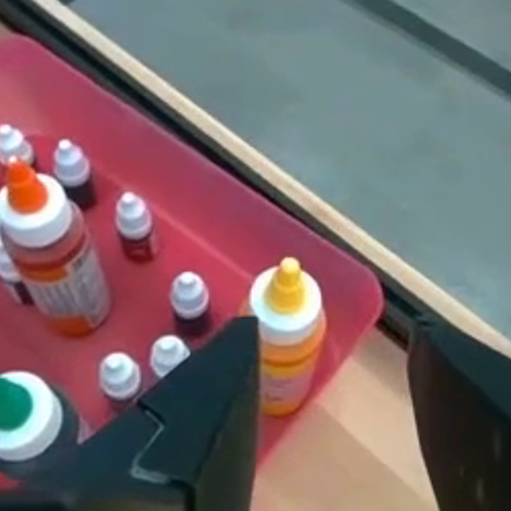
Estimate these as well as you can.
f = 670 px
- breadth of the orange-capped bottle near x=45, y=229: 3.2 cm
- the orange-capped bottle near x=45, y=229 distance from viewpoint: 26.5 cm
